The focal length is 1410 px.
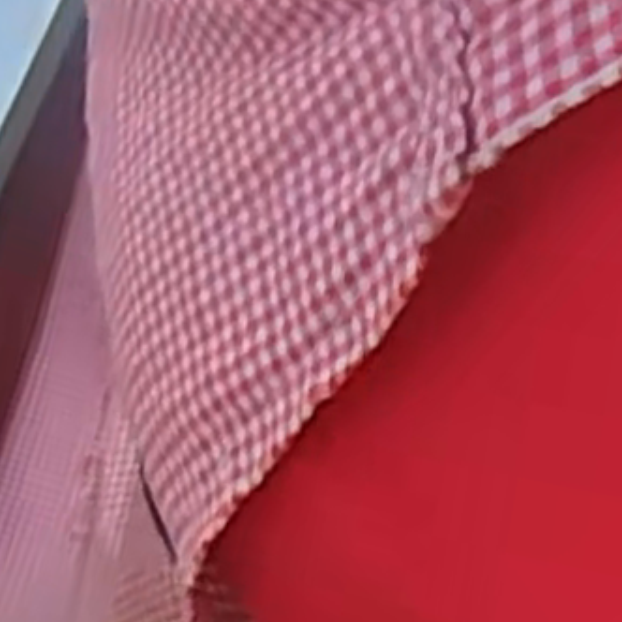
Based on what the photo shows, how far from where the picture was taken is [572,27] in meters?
0.162

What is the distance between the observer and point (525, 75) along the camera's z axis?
0.545 feet

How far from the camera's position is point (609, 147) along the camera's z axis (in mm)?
157

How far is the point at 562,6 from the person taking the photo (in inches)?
6.48

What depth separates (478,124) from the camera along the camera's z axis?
0.566 ft

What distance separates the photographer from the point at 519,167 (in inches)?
6.56

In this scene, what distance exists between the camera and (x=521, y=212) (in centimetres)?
16.9

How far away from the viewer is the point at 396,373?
194 millimetres

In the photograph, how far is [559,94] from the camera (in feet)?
0.524
